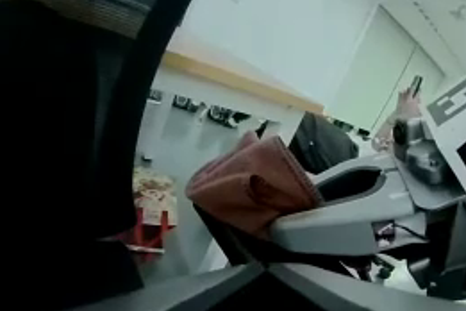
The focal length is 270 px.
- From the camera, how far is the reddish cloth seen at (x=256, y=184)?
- Looks like 0.187 m.
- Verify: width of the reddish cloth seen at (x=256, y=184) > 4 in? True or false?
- False
